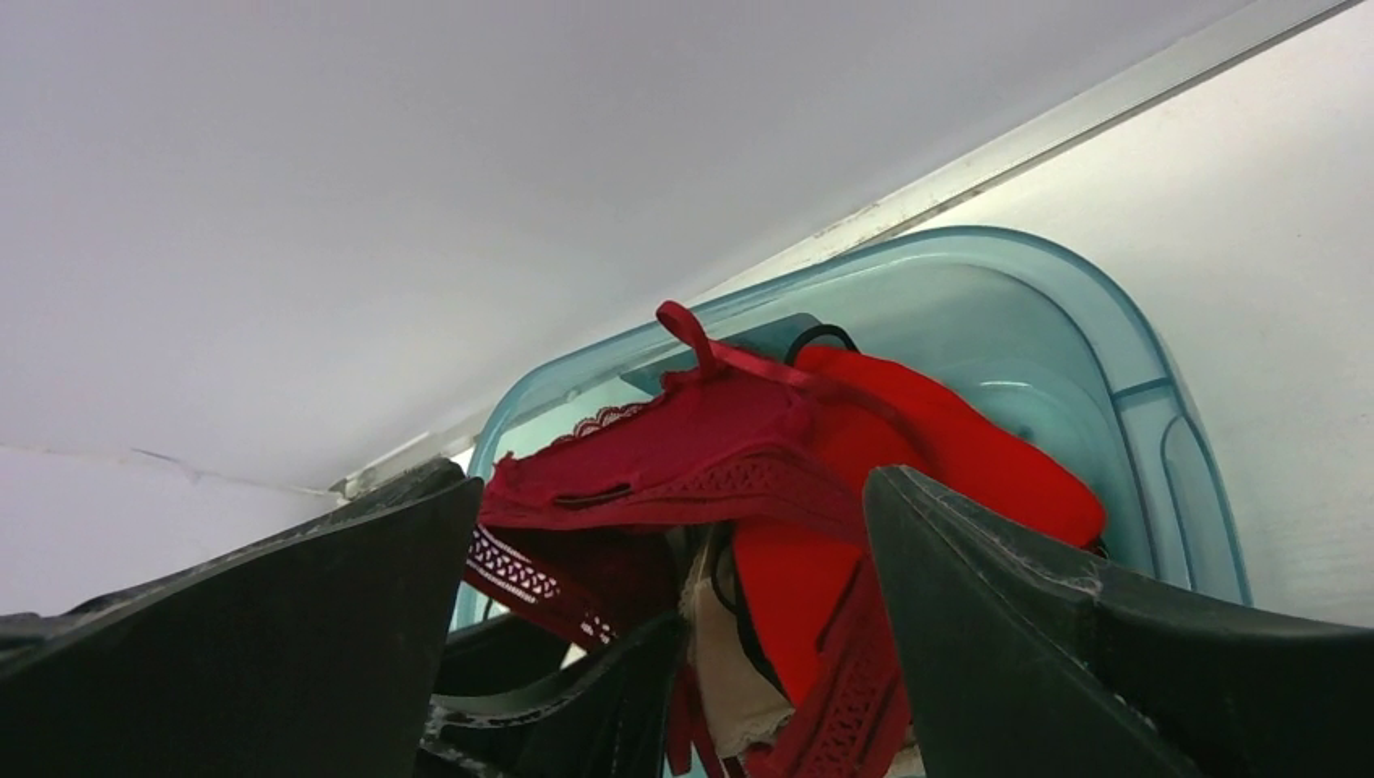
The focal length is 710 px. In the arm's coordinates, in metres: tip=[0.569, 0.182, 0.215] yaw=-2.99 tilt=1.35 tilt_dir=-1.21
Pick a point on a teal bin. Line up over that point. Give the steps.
Teal bin: pixel (976, 303)
Where the gripper would land: (1009, 573)
Gap right in the image ≈ 0.027 m (as if seen from straight overhead; perspective puts the point's pixel left of the landing spot)
Gap up in the image ≈ 0.086 m
Image right, in the arm's axes = (cos(yaw), sin(yaw)) = (cos(-2.99), sin(-2.99)) = (-0.989, -0.151)
Image up, in the arm's axes = (-sin(yaw), cos(yaw)) = (0.151, -0.989)
Move = gap right · image right + gap up · image up = 0.027 · (-0.989, -0.151) + 0.086 · (0.151, -0.989) = (-0.014, -0.089) m
New position = tip + move = (0.569, 0.182) + (-0.014, -0.089) = (0.555, 0.093) m
Length of the move = √((-0.014)² + (-0.089)²) = 0.090 m
Lined up to begin with (within 0.02 m)? 0.090 ≥ 0.02, so no
